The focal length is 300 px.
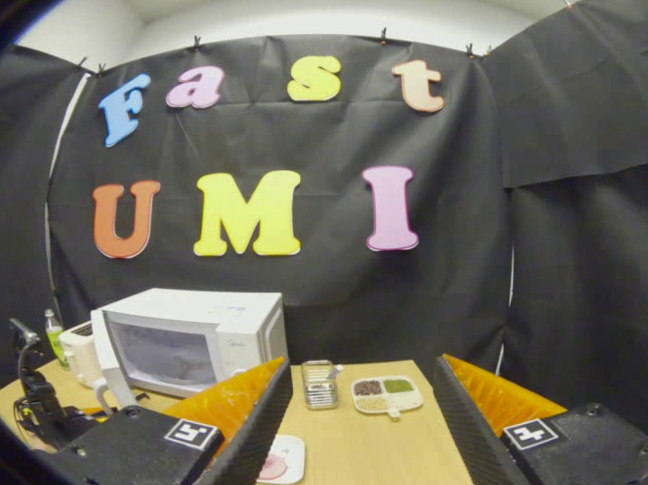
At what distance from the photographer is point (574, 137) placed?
52.6 cm

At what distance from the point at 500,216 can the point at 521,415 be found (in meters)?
1.00

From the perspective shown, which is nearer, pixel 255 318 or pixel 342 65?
pixel 255 318

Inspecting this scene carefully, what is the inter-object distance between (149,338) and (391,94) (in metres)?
1.14

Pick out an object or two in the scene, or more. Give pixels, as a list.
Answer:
- microwave (188, 337)

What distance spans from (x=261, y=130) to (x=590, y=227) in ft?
3.48

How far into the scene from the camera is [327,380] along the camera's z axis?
0.59 metres

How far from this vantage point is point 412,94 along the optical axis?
2.914ft

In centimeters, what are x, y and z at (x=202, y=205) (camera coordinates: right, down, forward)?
(-39.9, -13.7, 88.3)

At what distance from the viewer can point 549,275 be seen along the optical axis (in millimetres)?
694

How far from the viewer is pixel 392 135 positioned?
2.941 ft

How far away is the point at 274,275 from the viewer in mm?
882

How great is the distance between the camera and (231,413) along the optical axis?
89mm

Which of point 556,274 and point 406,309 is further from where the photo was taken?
point 406,309

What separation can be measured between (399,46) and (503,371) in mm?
1542

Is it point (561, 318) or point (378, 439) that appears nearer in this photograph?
point (378, 439)

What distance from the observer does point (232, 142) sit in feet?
2.92

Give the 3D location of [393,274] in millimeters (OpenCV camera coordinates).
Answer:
(218, 116, 893)
